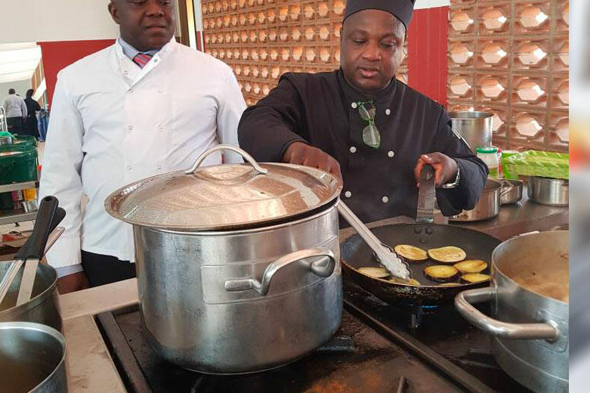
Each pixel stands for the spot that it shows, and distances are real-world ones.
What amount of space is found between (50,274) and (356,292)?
572mm

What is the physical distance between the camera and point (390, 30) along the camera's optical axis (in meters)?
1.77

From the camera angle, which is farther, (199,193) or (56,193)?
(56,193)

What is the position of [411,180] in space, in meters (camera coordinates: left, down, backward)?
(-0.40, -0.06, -1.94)

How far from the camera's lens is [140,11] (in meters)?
2.08

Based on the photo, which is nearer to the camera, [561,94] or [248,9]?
[561,94]

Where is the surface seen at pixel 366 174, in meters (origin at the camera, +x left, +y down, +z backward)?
(-0.24, -0.07, -1.90)

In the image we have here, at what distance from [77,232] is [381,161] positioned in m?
1.17

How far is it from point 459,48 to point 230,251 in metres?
2.69

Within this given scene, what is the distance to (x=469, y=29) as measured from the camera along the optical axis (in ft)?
9.95

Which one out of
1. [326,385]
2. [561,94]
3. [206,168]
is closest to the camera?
[326,385]

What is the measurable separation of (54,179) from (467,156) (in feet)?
4.87

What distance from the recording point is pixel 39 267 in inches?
36.4

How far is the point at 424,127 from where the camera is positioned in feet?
6.59

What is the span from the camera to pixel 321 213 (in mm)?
845

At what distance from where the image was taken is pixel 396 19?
1.79 metres

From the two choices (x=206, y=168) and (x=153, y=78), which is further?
(x=153, y=78)

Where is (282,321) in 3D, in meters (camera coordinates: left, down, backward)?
(0.02, 0.18, -0.81)

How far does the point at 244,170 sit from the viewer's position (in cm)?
98

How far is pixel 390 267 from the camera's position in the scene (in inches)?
43.3

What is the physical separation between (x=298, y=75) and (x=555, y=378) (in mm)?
1497

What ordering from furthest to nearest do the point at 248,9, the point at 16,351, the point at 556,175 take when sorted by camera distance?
the point at 248,9
the point at 556,175
the point at 16,351

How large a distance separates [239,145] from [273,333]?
1149 millimetres
